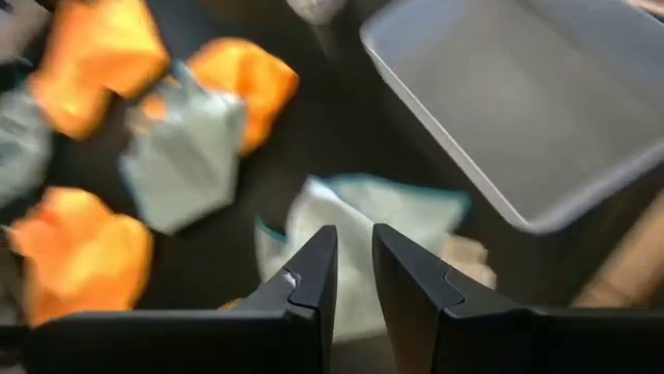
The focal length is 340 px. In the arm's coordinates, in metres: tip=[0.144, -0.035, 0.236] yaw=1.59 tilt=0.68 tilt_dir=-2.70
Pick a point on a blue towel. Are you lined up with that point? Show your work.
Blue towel: at (363, 219)
Where the gripper would land if lowered vertically: (420, 261)
Gap right in the picture ≈ -0.047 m
Gap up in the picture ≈ 0.039 m
Picture right, in the arm's axes = (cos(yaw), sin(yaw)) = (cos(1.59), sin(1.59)) = (-0.019, 1.000)
Picture up, in the arm's axes = (-sin(yaw), cos(yaw)) = (-1.000, -0.019)
Move = gap right · picture right + gap up · picture up = -0.047 · (-0.019, 1.000) + 0.039 · (-1.000, -0.019) = (-0.038, -0.048) m
Goal = tip + move = (0.144, -0.035) + (-0.038, -0.048) = (0.106, -0.083) m
Distance to move = √((-0.038)² + (-0.048)²) = 0.061 m
Lined up (within 0.02 m)? 0.061 ≥ 0.02, so no
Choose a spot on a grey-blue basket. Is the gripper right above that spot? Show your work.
Grey-blue basket: at (540, 104)
Where the gripper would land if lowered vertically: (420, 261)
Gap right in the picture ≈ 0.129 m
Gap up in the picture ≈ 0.155 m
Picture right, in the arm's axes = (cos(yaw), sin(yaw)) = (cos(1.59), sin(1.59)) = (-0.019, 1.000)
Picture up, in the arm's axes = (-sin(yaw), cos(yaw)) = (-1.000, -0.019)
Move = gap right · picture right + gap up · picture up = 0.129 · (-0.019, 1.000) + 0.155 · (-1.000, -0.019) = (-0.157, 0.126) m
Goal = tip + move = (0.144, -0.035) + (-0.157, 0.126) = (-0.013, 0.091) m
Distance to move = √((-0.157)² + 0.126²) = 0.201 m
Lined up (within 0.02 m)? 0.201 ≥ 0.02, so no
